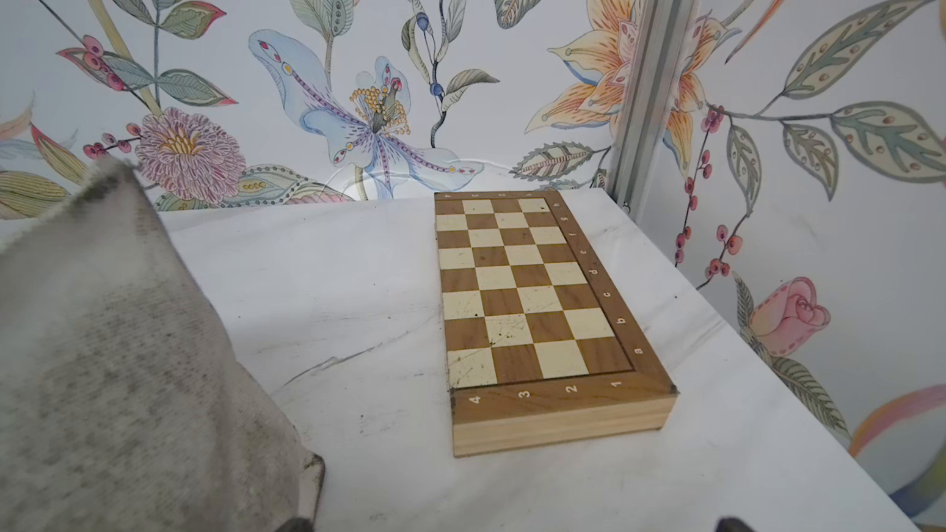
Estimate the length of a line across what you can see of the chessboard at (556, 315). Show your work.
Actual size ≈ 11.9 cm
Opposite edges: (444, 325), (629, 310)
Size in pixels = sqrt((629 - 444)^2 + (325 - 310)^2) = 186 px
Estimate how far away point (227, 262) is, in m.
0.331
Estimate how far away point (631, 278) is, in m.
0.355
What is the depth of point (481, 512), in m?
0.198
